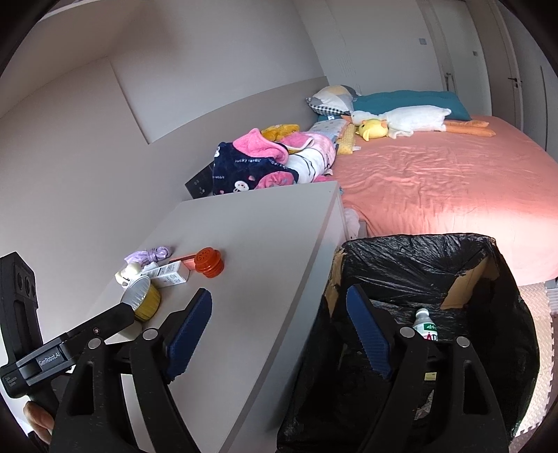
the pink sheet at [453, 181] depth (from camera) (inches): 26.0
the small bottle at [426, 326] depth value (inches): 13.1
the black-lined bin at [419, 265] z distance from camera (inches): 13.3
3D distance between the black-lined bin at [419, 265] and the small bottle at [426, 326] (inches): 5.4
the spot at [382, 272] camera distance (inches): 15.1
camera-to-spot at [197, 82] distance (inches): 24.8
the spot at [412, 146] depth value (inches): 38.4
